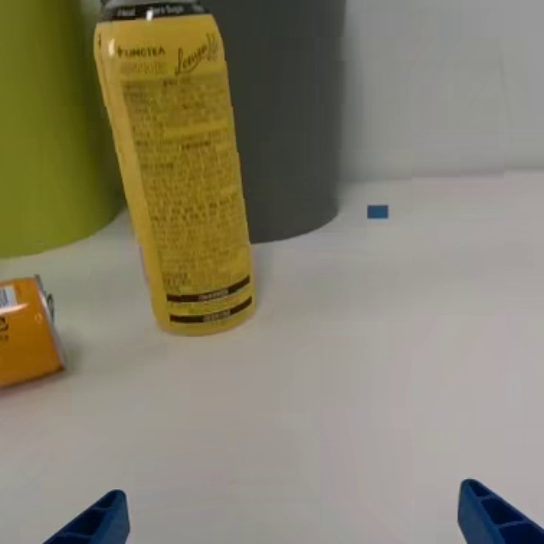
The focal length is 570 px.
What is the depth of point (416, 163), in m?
0.590
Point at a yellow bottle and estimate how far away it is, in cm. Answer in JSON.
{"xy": [163, 72], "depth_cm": 25.6}
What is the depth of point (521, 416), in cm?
24.5
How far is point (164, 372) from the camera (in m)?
0.300
